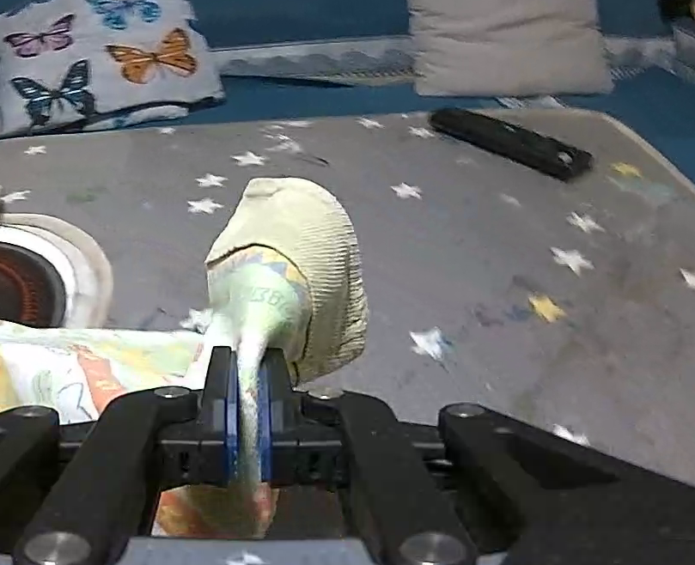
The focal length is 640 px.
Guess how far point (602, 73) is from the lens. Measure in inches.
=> It's about 68.4 inches away.
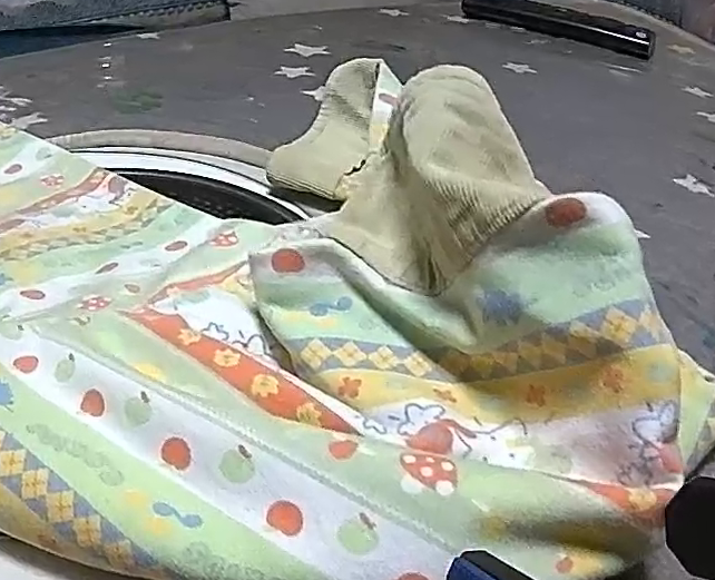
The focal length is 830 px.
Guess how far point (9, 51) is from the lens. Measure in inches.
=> It's about 64.0 inches away.
